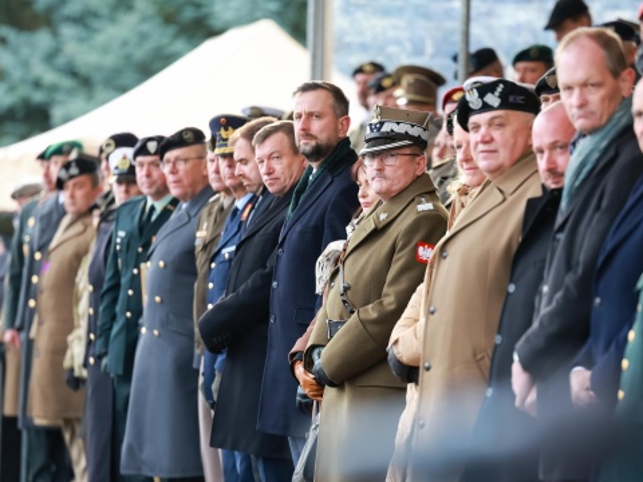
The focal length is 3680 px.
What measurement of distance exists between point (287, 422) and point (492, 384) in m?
4.28

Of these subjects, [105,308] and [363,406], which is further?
[105,308]

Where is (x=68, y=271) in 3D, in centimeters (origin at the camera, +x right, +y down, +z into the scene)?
(-166, 20, 2412)

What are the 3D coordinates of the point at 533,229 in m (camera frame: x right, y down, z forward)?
(0.71, -0.04, 12.31)

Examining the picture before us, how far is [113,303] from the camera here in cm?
2184

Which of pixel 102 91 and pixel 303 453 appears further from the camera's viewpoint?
pixel 102 91

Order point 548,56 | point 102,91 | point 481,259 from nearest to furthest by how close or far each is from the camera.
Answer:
point 481,259, point 548,56, point 102,91

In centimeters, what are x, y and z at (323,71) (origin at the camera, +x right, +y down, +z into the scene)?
(1, -122, 2655)

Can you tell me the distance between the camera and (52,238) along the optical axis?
81.5 ft

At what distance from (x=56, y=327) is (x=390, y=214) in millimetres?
9637

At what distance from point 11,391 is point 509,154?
13268mm

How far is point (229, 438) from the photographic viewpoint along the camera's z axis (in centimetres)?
1724

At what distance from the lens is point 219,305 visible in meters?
17.2

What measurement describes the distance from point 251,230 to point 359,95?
9741 mm

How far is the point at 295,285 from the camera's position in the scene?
54.1ft

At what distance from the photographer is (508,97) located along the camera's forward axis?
13135 mm

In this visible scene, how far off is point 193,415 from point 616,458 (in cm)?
930

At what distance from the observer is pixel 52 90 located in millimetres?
60854

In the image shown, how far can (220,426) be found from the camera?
17.4 metres

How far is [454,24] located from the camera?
28.7m

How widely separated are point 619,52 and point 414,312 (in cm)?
239

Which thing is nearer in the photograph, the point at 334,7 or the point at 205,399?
the point at 205,399

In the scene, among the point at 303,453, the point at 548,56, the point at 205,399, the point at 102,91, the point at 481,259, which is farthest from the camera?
the point at 102,91
